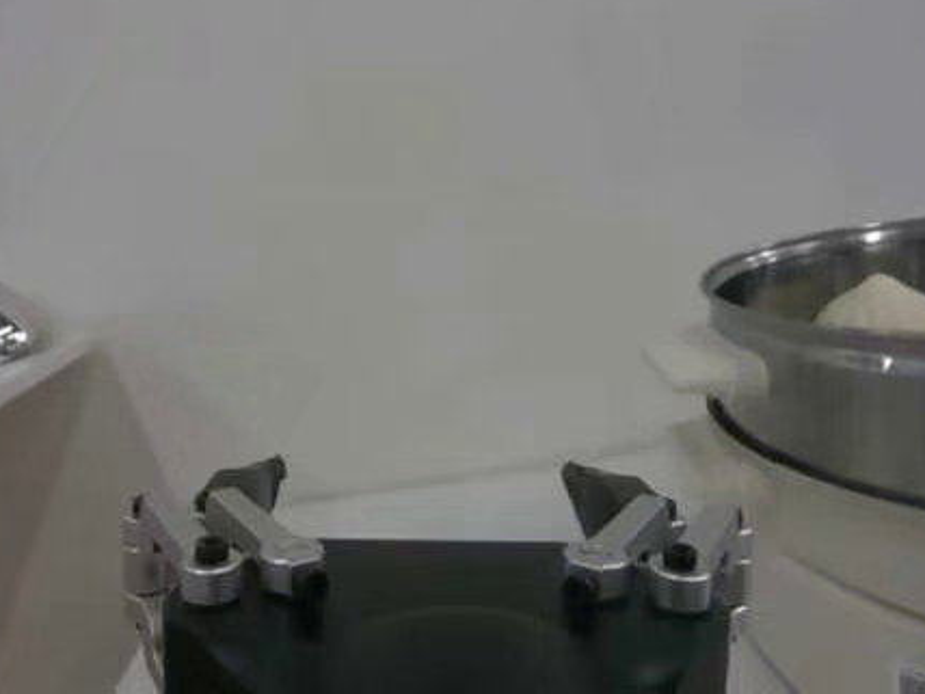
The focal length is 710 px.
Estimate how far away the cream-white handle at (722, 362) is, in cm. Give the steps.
Physical span ≈ 6.4 cm
Endpoints: (644, 352), (766, 369)
Apparent span = √((766 - 644)² + (369 - 352)²) = 123 px
Depth = focal length · physical span / apparent span = 710 · 6.4 / 123 = 36.9 cm
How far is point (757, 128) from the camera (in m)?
0.65
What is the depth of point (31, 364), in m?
0.59
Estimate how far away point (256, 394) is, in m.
0.71
